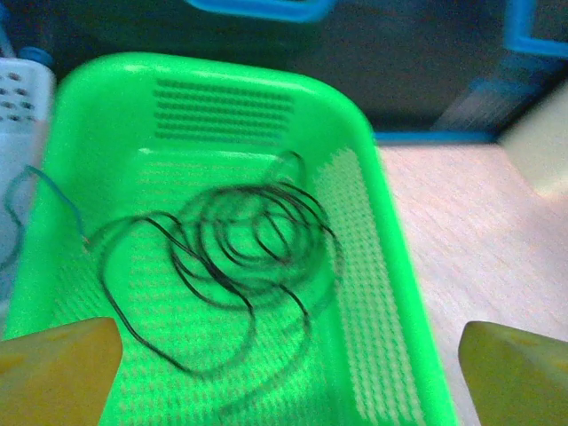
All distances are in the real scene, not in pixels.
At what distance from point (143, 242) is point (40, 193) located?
0.11 meters

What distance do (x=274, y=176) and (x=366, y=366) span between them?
8.46 inches

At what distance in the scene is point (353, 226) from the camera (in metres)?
0.32

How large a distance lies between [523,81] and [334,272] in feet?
1.30

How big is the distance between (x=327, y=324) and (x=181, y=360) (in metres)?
0.13

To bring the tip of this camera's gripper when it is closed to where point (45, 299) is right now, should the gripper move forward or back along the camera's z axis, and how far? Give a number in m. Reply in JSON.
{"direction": "forward", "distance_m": 0.105}

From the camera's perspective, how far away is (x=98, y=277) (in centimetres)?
27.4

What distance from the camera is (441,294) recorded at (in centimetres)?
38.9

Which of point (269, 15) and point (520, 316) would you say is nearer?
point (269, 15)

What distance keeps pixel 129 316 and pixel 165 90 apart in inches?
7.96

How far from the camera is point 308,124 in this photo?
14.42 inches

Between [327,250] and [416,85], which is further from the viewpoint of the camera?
[416,85]

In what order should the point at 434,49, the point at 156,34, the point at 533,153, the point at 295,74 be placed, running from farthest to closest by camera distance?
the point at 533,153 > the point at 434,49 > the point at 295,74 > the point at 156,34

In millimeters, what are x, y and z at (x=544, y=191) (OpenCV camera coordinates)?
(394, -32, 517)

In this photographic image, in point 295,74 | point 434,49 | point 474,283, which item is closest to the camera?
point 295,74

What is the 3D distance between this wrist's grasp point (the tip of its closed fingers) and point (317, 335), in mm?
245

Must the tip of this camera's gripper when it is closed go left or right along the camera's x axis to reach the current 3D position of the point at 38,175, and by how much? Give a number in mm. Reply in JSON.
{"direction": "left", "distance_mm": 162}

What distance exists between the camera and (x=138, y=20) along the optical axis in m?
0.28

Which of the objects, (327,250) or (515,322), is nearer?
(327,250)

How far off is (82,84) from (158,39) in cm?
7.6

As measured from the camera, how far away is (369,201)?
30.9cm

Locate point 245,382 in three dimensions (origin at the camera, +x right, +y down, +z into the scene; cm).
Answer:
(-3.2, 14.2, 28.6)

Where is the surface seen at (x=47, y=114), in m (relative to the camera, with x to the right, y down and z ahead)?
(-0.184, -0.076, 0.265)

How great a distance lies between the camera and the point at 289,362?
11.98 inches

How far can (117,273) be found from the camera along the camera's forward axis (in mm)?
292

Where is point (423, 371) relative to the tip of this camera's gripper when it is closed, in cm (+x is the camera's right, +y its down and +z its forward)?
(9.7, 7.8, 14.8)

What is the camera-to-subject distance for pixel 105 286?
0.28 meters
